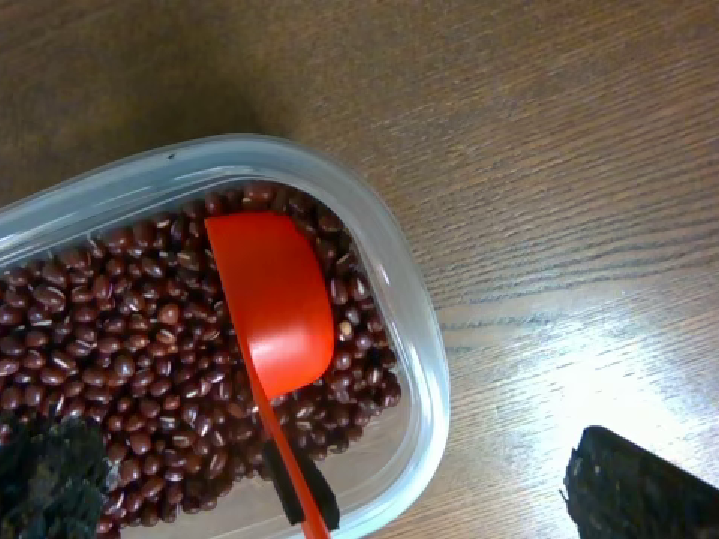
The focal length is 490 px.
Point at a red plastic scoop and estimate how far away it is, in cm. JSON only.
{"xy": [270, 276], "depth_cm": 14.0}
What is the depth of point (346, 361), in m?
0.155
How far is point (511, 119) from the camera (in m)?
0.183
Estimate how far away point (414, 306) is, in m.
0.124
